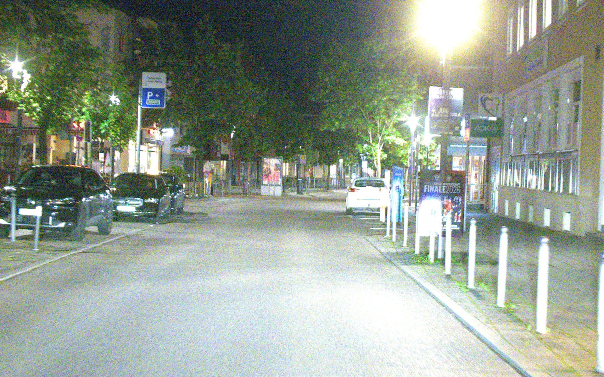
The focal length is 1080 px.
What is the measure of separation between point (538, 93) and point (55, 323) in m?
27.1

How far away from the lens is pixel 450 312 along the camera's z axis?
1223 centimetres

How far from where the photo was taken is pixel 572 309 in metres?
12.4

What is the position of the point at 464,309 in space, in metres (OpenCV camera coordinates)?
(1.87, 1.41, 12.24)

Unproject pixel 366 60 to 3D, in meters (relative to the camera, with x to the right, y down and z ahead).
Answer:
(3.71, -6.84, 59.71)

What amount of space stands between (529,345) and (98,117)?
2668 cm

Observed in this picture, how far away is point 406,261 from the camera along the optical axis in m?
19.1

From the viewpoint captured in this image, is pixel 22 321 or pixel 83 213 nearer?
pixel 22 321

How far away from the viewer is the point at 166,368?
27.2ft

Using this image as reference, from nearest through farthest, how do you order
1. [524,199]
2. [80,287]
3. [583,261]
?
[80,287], [583,261], [524,199]

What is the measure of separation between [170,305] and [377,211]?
29005 millimetres

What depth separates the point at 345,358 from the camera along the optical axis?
351 inches

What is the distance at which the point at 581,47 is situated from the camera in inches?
1110

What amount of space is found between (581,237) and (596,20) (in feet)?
17.6

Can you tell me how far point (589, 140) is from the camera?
87.6 feet

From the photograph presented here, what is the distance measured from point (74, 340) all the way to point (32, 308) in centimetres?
231

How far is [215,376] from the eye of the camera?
26.2 feet

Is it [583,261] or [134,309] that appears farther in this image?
[583,261]

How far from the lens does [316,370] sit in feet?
27.5

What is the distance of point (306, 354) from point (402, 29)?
49698mm

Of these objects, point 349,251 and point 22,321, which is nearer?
point 22,321

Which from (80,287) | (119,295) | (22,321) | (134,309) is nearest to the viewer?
(22,321)

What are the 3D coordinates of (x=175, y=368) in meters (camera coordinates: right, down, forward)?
(-0.97, 1.42, 8.37)
